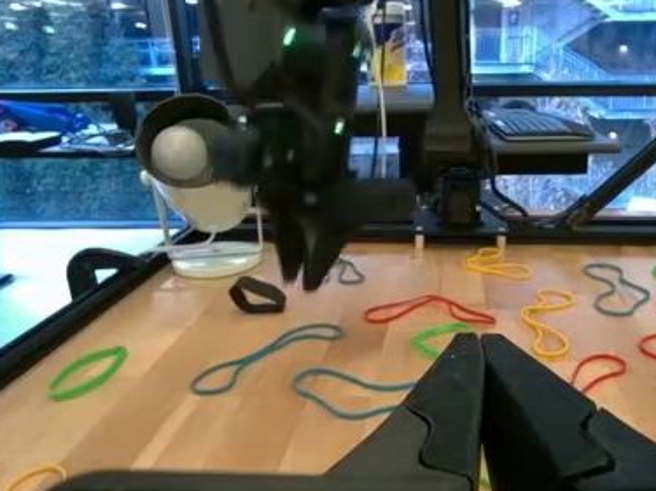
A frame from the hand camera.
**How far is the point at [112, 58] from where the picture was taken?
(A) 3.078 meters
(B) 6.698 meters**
(A) 3.078 meters

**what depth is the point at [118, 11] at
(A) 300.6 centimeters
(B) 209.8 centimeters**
(A) 300.6 centimeters

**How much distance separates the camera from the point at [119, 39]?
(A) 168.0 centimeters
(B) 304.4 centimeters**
(B) 304.4 centimeters

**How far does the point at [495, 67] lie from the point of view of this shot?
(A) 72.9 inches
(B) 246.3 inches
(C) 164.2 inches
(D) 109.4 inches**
(D) 109.4 inches

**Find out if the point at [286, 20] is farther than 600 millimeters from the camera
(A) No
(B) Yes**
(A) No

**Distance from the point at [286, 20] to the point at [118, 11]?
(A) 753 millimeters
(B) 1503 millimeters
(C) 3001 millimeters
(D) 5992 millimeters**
(C) 3001 millimeters

